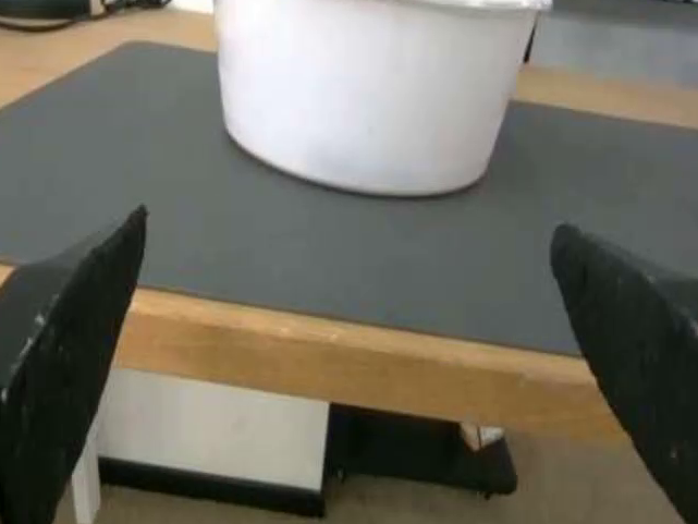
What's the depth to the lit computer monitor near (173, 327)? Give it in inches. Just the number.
Not in view.
Camera distance of the bowl near (379, 76)? Give it in inches. Just the number.
11.2
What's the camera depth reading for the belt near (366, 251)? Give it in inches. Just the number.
No belt visible.
Can you tell how far point (316, 307) is from the camera? Give it in inches. Just the number.
9.0
